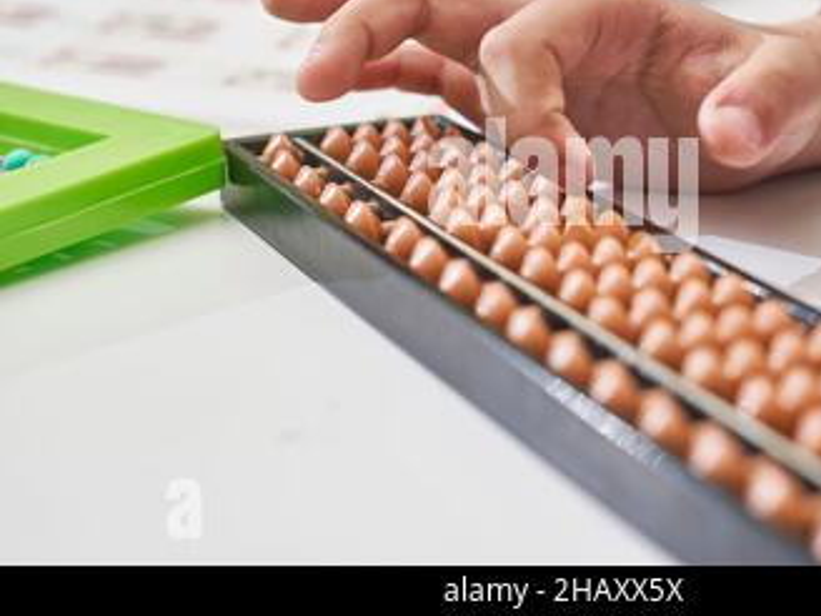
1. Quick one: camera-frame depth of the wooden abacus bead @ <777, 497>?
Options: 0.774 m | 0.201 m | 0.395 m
0.395 m
